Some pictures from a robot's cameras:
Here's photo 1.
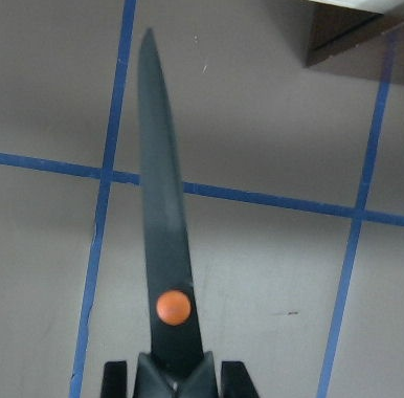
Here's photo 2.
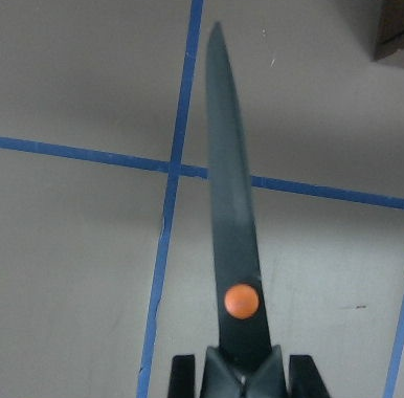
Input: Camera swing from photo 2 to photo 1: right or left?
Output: Right.
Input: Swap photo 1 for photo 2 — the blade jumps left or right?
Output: Right.
